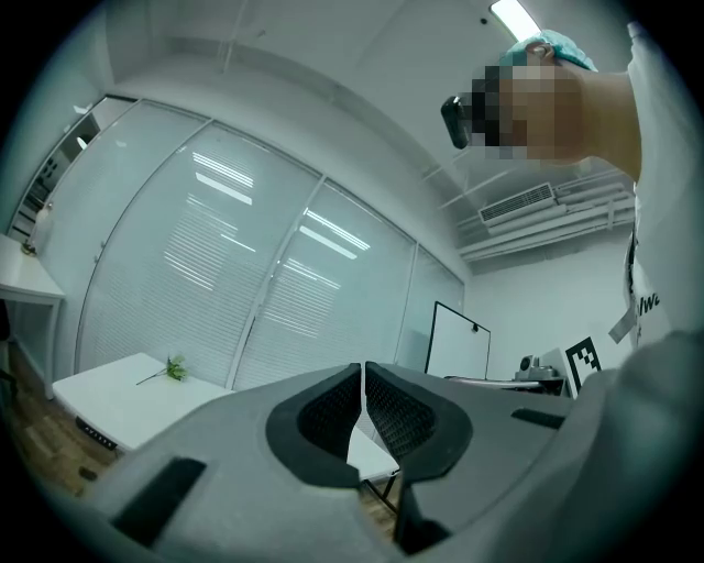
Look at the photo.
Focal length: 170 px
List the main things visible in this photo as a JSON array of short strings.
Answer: ["gripper jaws", "white tables", "green plant sprig", "glass partition", "whiteboard", "person", "black-and-white marker", "air vent", "ceiling light"]
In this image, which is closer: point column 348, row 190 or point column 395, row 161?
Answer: Point column 348, row 190 is closer to the camera.
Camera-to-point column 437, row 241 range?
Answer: Maybe 1.84 metres.
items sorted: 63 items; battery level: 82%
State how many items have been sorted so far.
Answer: So far, 63 items have been sorted.
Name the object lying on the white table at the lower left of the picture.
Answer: A green leafy sprig
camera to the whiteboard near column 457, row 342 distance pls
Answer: Approximately 1.28 metres.
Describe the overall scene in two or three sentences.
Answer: A wide fisheye view shows a bright white room with a long glass partition, white tables and a wooden-looking floor. A grey gripper with black textured jaws fills the bottom of the view. A person in a white top and a teal head covering stands at the right, their face blurred out.
